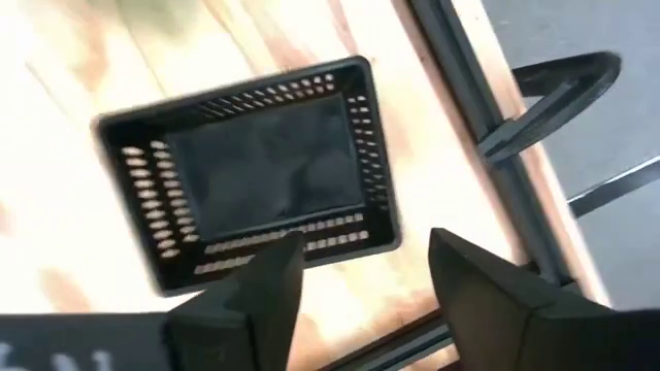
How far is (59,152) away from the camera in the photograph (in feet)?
0.814

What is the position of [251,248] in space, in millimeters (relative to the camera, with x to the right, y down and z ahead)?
(-58, 43, 237)

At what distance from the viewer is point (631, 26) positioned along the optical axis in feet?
3.584

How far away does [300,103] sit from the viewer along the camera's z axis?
0.240m

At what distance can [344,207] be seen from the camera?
257 mm

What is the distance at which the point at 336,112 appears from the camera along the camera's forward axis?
24.4 centimetres

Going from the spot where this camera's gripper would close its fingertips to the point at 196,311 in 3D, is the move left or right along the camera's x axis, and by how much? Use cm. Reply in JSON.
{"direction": "left", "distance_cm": 3.3}

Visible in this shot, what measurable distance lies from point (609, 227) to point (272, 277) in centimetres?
158.2

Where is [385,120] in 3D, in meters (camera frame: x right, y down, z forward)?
(0.040, -0.052, 0.254)

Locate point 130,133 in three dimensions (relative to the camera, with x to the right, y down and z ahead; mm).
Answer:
(-123, -33, 201)

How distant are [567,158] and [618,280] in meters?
0.562

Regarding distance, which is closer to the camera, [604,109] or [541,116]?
[541,116]

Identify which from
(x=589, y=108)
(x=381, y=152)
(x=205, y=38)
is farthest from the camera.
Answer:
(x=589, y=108)

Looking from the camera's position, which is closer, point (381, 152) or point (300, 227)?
point (381, 152)

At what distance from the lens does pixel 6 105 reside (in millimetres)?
239

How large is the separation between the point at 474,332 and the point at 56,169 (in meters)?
0.302

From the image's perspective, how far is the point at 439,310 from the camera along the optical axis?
28.9 centimetres

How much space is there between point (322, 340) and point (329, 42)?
0.809 feet

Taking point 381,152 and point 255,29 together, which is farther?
point 255,29

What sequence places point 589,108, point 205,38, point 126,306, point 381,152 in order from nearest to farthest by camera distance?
1. point 381,152
2. point 205,38
3. point 126,306
4. point 589,108

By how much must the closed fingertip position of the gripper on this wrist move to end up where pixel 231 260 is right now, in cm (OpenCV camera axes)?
(-8.0, 3.1, 11.9)

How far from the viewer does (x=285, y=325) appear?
90 millimetres

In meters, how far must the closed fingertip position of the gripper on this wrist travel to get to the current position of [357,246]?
0.111

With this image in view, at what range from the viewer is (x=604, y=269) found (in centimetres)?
128.0

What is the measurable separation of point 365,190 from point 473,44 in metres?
0.130

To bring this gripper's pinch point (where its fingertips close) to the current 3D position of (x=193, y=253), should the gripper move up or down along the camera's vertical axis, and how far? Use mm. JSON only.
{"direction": "down", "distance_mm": 27}

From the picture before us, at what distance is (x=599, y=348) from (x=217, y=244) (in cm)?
23.8
